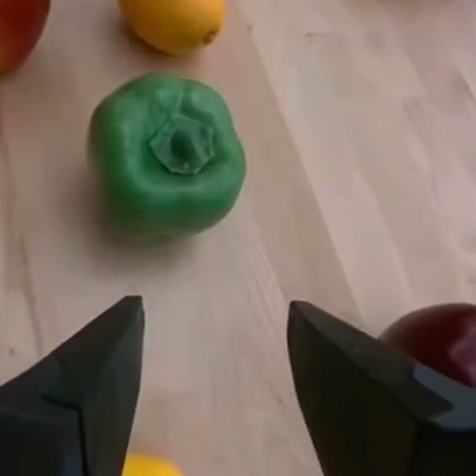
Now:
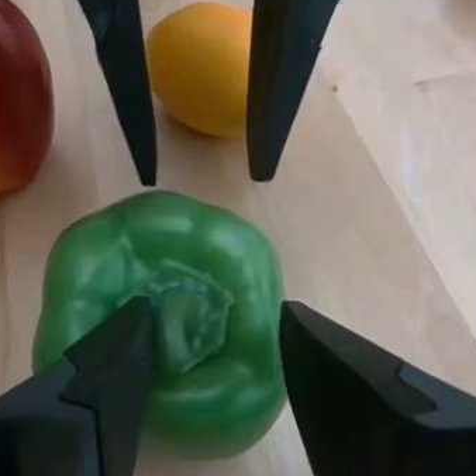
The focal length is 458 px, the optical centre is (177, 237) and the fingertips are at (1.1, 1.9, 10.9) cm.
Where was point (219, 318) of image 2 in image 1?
[208, 142]
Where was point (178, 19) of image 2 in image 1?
out of view
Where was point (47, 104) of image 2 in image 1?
[47, 7]
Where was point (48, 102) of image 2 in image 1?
[48, 5]
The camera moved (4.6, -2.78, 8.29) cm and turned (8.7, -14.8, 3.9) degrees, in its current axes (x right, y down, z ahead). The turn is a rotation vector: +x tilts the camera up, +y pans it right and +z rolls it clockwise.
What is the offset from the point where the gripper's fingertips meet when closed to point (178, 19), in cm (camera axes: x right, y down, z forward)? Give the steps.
Same point in image 1: out of view, so can't triangulate
Depth by eye ≈ 21.2 cm
Right of the camera = (x − centre x) × depth ÷ focal length = (178 − 177) × 21.2 ÷ 458 = 0.0 cm
Down from the camera = (y − centre y) × depth ÷ focal length = (19 − 237) × 21.2 ÷ 458 = -10.1 cm
Offset = (right, down, depth) − fingertips = (0.0, -10.1, 21.2) − (1.1, 1.9, 10.9) = (-1.1, -12.0, 10.3) cm
Between the fingers? no
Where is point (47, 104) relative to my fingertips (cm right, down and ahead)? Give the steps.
Same point in image 1: (47, 7)
Lens distortion: small
Without the rotation = (47, 7) rotated by (-8.7, 14.8, -3.9) degrees = (161, 100)
Disparity in x = 161 − 47 = 114 px
Pixels from centre = 161 − 177 = -16 px
Depth = (focal length × move right − pixels from centre × move ahead) ÷ disparity = (458 × 4.6 − (-16) × 8.29) ÷ 114 = (2106.8 − (-132.64)) ÷ 114 = 2239.44 ÷ 114 = 19.6 cm
Right of the camera = (x − centre x) × depth ÷ focal length = (47 − 177) × 19.6 ÷ 458 = -5.6 cm
Down from the camera = (y − centre y) × depth ÷ focal length = (104 − 237) × 19.6 ÷ 458 = -5.7 cm
Offset = (right, down, depth) − fingertips = (-5.6, -5.7, 19.6) − (1.1, 1.9, 10.9) = (-6.7, -7.6, 8.7) cm
Between the fingers? no
